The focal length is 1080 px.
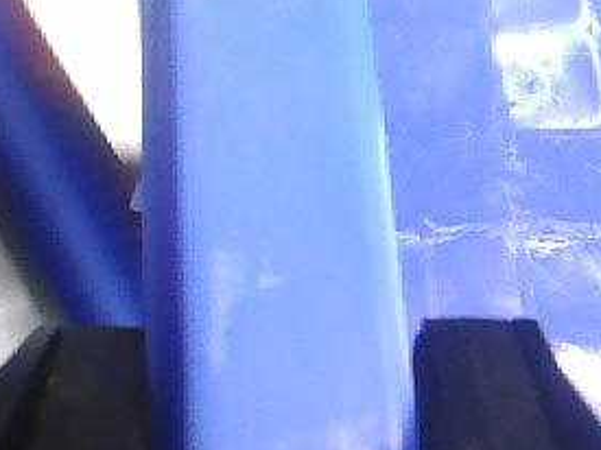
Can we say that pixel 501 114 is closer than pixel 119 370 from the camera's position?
No

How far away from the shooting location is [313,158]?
10.6 cm

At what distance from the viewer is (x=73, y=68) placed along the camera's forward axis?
0.35m

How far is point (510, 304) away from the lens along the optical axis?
29.7cm

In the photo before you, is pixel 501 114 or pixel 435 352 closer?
pixel 435 352

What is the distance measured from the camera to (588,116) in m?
0.32

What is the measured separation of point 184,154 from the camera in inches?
4.11

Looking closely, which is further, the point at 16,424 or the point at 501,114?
the point at 501,114

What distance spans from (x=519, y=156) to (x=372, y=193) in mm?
217

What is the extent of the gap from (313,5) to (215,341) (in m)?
0.04

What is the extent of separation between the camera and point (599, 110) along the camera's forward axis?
1.053 ft

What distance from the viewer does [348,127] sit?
107 mm

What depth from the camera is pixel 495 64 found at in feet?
1.05

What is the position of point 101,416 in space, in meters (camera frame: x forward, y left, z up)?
(0.097, 0.017, -0.016)

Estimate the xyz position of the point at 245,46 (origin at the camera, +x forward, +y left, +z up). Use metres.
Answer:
(0.108, 0.006, 0.018)

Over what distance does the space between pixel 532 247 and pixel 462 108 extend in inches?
1.73

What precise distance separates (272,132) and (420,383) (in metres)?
0.03

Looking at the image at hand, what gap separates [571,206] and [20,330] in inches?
6.91

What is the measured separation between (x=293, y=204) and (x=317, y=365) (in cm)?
1.6

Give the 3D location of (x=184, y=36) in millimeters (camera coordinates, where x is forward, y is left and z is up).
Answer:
(108, 12, 19)

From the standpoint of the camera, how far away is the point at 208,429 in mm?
94
